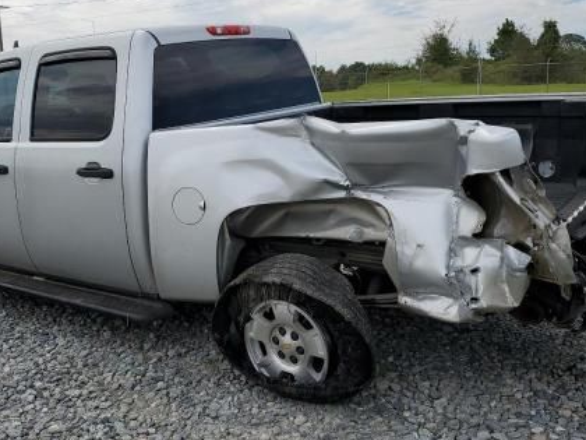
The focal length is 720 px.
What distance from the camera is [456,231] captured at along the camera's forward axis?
3176 mm

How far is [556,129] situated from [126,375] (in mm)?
3131

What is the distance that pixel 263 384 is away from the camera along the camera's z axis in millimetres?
3710

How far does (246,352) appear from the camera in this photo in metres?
3.74

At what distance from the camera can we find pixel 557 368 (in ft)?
13.3

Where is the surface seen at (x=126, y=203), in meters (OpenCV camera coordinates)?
(-0.94, -0.09, 3.98)

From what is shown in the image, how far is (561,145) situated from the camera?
15.6 ft

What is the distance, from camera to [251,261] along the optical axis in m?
4.05

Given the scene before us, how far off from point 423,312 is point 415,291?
0.33 feet

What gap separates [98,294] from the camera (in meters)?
4.41

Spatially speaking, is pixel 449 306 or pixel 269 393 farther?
pixel 269 393

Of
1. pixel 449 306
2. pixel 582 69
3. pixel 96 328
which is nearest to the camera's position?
pixel 449 306

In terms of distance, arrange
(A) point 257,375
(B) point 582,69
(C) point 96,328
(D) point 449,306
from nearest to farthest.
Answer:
1. (D) point 449,306
2. (A) point 257,375
3. (C) point 96,328
4. (B) point 582,69

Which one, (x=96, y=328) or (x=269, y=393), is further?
(x=96, y=328)

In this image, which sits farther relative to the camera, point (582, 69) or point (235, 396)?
point (582, 69)

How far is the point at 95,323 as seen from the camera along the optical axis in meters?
4.90

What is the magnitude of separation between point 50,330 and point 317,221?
2.25m

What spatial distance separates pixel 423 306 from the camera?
3.21 metres

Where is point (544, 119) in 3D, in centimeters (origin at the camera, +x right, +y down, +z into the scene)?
(165, -66, 478)

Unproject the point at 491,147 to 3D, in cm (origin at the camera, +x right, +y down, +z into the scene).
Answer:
(85, -31, 313)

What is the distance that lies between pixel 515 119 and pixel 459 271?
2098 millimetres

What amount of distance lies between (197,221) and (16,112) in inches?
67.5

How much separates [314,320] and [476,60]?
49890 mm
